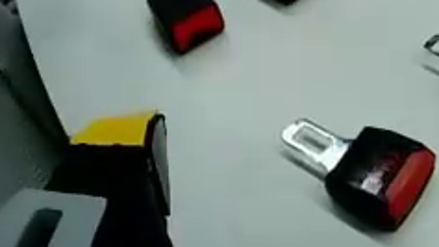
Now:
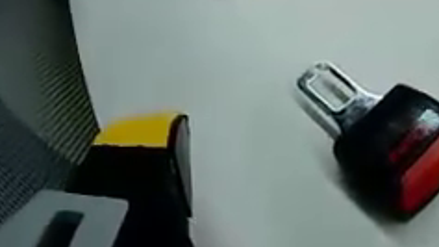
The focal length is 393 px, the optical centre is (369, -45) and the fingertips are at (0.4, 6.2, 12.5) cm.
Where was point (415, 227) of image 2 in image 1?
[400, 237]
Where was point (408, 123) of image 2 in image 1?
[382, 153]
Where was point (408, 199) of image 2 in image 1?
[393, 213]
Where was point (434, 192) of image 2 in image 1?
[410, 206]
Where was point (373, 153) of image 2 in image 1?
[357, 182]
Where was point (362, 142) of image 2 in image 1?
[346, 175]
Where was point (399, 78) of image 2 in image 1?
[364, 123]
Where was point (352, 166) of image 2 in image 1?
[341, 195]
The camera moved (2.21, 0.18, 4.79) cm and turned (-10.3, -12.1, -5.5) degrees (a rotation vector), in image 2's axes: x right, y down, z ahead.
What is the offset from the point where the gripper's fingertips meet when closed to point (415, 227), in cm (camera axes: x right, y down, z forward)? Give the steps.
Same point in image 1: (400, 237)
Lens distortion: too large to triangulate
Depth by eye ≈ 14.0 cm
Right of the camera ≈ 2.0 cm
Down from the camera ≈ 11.8 cm
From the fingertips = (right, down, depth) − fingertips = (2.0, 11.8, 14.0) − (0.4, 6.2, 12.5) = (1.6, 5.6, 1.5) cm
Between the fingers? no
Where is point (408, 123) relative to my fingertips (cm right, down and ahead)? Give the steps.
Same point in image 1: (382, 153)
Lens distortion: too large to triangulate
Depth by eye ≈ 15.3 cm
Right of the camera ≈ 1.6 cm
Down from the camera ≈ 7.0 cm
From the fingertips = (right, down, depth) − fingertips = (1.6, 7.0, 15.3) − (0.4, 6.2, 12.5) = (1.2, 0.8, 2.8) cm
Between the fingers? no
